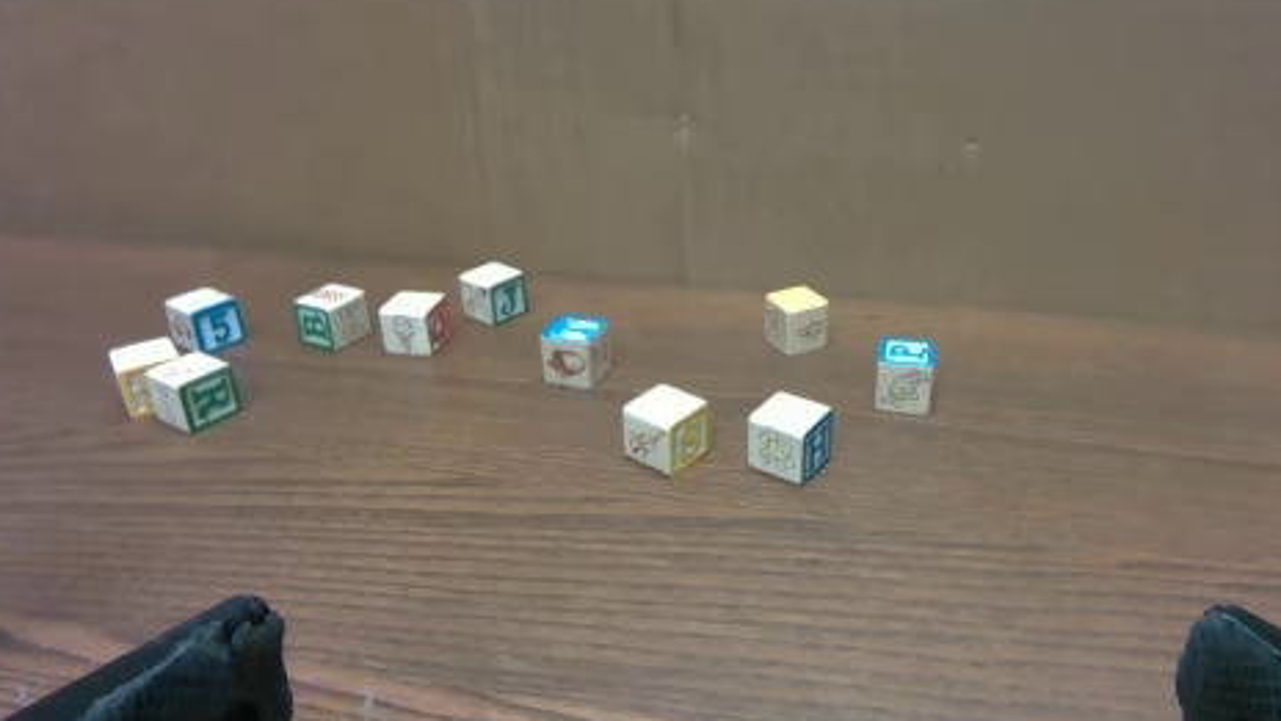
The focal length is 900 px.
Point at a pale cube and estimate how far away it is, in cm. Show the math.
Pixel: (906, 352)
Opposite edges: (903, 413), (909, 339)
Span in pixels = sqrt((909 - 903)^2 + (413 - 339)^2) = 74 px
Real span: about 4.1 cm
Depth = focal length * real span / span in pixels = 900 * 4.1 / 74 = 49.9 cm
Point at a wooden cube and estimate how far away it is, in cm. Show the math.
Pixel: (666, 429)
Opposite edges: (666, 385), (666, 473)
Span in pixels = 473 - 385 = 88 px
Real span: about 4.4 cm
Depth = focal length * real span / span in pixels = 900 * 4.4 / 88 = 45.0 cm
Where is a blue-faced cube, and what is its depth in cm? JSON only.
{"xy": [205, 321], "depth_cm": 53.7}
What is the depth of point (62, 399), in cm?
49.8
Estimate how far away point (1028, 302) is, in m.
0.608
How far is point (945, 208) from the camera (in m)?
0.589
